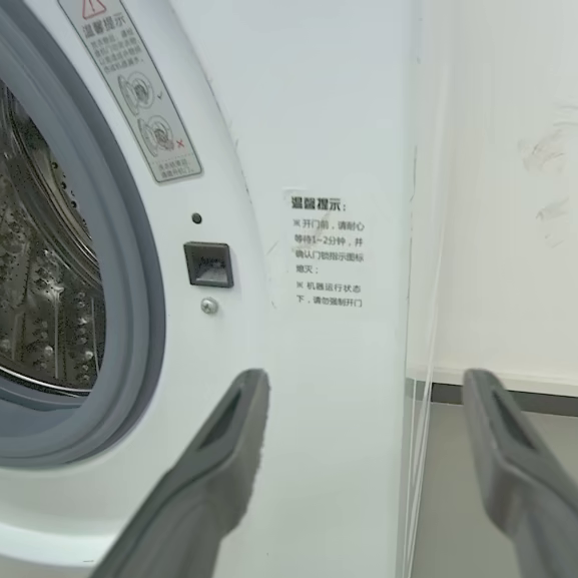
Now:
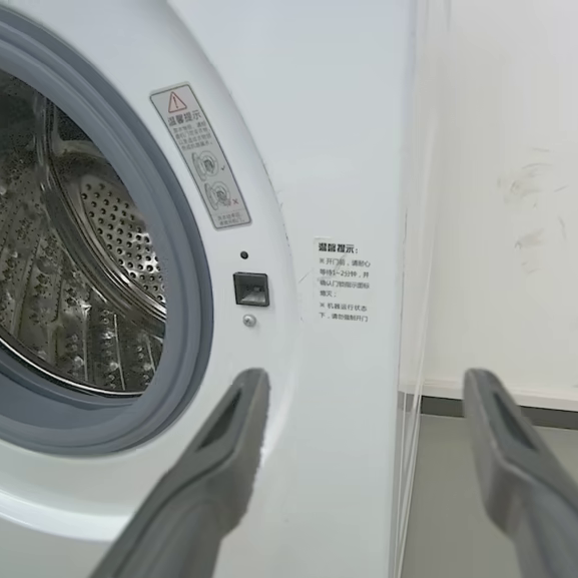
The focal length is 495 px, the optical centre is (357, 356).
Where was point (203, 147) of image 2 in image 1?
[132, 67]
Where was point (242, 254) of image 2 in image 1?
[194, 218]
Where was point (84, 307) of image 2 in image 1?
[56, 289]
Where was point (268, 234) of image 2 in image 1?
[226, 189]
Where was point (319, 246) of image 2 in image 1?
[292, 202]
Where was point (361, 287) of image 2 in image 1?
[351, 260]
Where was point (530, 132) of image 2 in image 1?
[555, 86]
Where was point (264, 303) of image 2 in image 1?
[227, 283]
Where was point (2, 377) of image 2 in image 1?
out of view
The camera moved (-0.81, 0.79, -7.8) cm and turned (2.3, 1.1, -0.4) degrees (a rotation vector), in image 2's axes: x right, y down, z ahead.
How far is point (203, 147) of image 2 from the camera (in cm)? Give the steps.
In image 1: (132, 67)
Lens distortion: small
With the camera's turn undone = (132, 67) rotated by (-2.3, -1.1, 0.4) degrees = (128, 89)
Shift in x = 128 - 203 = -75 px
Pixels from centre = 128 - 357 = -229 px
Depth = (focal length * move right - pixels from centre * move ahead) / shift = (495 * (-0.81) - (-229) * (-7.8)) / (-75) = (-400.95 - 1786.2) / (-75) = -2187.15 / (-75) = 29.2 cm
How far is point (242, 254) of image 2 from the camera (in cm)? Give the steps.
In image 1: (194, 218)
Lens distortion: small
With the camera's turn undone = (194, 218) rotated by (-2.3, -1.1, 0.4) degrees = (186, 237)
Shift in x = 186 - 242 = -56 px
Pixels from centre = 186 - 357 = -171 px
Depth = (focal length * move right - pixels from centre * move ahead) / shift = (495 * (-0.81) - (-171) * (-7.8)) / (-56) = (-400.95 - 1333.8) / (-56) = -1734.75 / (-56) = 31.0 cm
